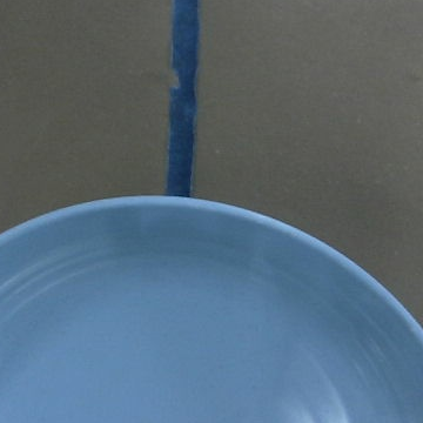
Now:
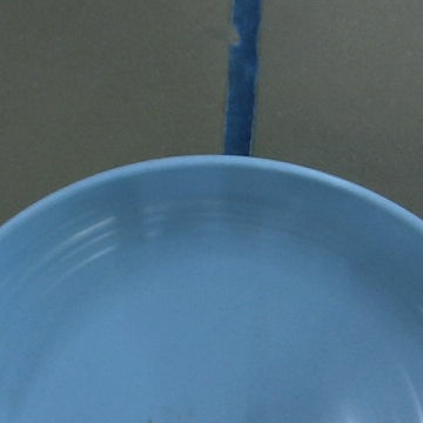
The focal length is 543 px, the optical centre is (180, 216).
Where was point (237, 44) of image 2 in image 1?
[177, 87]
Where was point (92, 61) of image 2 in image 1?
[42, 104]
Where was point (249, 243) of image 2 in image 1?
[190, 273]
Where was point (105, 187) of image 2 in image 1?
[51, 225]
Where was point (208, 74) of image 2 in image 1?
[150, 115]
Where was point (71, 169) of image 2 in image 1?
[24, 205]
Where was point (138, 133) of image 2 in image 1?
[86, 170]
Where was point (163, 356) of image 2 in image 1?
[113, 379]
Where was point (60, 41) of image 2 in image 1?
[12, 86]
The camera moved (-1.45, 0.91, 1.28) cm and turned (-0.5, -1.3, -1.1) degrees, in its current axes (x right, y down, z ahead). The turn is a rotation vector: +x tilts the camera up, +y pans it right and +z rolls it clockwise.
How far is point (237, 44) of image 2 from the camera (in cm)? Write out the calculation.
Same point in image 1: (177, 87)
Lens distortion: small
Corrected for the turn = (177, 87) rotated by (0.5, 1.3, 1.1) degrees = (192, 82)
Shift in x = 192 − 237 = -45 px
Pixels from centre = 192 − 180 = 12 px
Depth = (focal length × move right − pixels from centre × move ahead) / shift = (543 × (-1.45) − 12 × 1.28) / (-45) = (-787.35 − 15.36) / (-45) = -802.71 / (-45) = 17.8 cm
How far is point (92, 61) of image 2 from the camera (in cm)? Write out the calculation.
Same point in image 1: (42, 104)
Lens distortion: small
Corrected for the turn = (42, 104) rotated by (0.5, 1.3, 1.1) degrees = (57, 97)
Shift in y = 97 − 61 = 36 px
Pixels from centre = 97 − 216 = -119 px
Depth = (focal length × move down − pixels from centre × move ahead) / shift = (543 × 0.91 − (-119) × 1.28) / 36 = (494.13 − (-152.32)) / 36 = 646.45 / 36 = 18.0 cm
